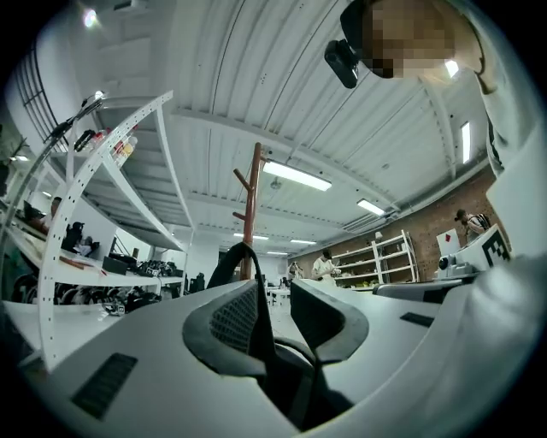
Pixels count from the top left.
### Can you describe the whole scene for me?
This is a wide fisheye view of a bright indoor workspace with a white ceiling and long lights. There are open metal shelves on the left and white shelves further back on the right, with a brown branching post near the middle. A person leans in at the top right with their face blurred out, and other people are in the background.

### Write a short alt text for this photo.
A fisheye view past a gripper's dark jaws shows a white workshop with shelves, people and a wooden stand.

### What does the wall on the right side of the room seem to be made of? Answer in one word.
Brick

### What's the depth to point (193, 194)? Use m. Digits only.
2.78

